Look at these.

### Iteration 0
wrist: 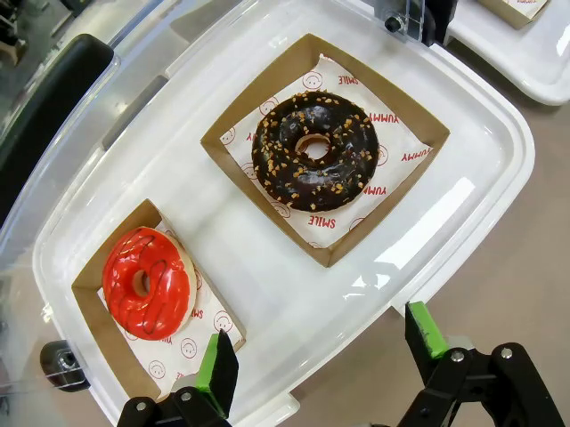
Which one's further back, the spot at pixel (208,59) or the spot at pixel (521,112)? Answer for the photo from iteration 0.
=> spot at pixel (208,59)

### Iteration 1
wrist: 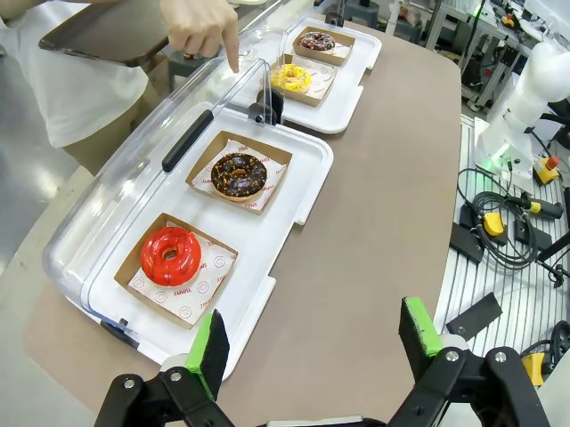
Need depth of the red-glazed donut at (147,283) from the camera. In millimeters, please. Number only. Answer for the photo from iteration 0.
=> 250
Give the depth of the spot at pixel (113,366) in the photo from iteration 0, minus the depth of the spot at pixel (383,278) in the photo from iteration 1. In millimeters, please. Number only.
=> -242
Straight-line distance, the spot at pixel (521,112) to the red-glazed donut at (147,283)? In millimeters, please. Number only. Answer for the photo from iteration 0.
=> 358
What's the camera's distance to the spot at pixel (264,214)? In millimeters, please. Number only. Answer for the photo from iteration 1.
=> 522
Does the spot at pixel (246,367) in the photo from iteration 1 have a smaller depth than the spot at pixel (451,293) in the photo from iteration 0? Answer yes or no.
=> no
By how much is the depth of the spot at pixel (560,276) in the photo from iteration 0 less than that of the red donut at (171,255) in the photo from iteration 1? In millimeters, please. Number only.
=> 262
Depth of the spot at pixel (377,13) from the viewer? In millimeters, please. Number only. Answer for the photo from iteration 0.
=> 242
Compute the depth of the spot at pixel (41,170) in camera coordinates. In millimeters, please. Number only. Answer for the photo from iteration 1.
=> 1615
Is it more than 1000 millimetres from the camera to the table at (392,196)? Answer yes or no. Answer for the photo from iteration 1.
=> no
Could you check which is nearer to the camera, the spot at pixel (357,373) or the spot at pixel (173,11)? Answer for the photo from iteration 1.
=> spot at pixel (173,11)
